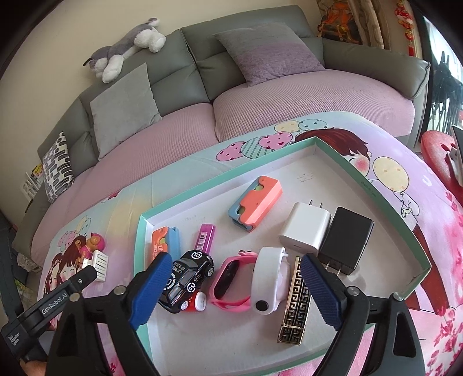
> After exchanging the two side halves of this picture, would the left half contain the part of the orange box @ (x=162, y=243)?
no
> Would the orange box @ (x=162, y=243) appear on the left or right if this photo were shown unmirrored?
left
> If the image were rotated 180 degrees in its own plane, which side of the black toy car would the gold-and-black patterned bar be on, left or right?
left
